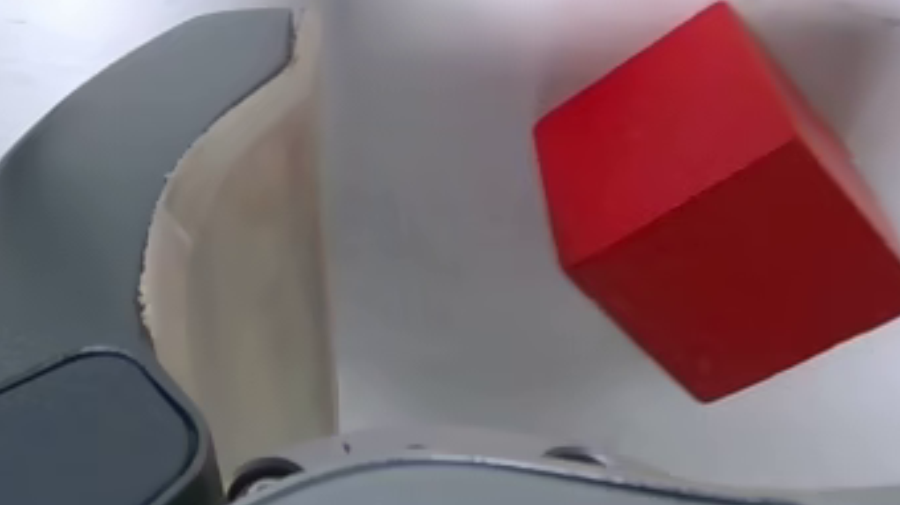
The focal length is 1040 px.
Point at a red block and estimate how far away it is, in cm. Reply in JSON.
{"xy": [718, 220], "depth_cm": 14.4}
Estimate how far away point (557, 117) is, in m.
0.182
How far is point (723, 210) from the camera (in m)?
0.143
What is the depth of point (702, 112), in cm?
15.3
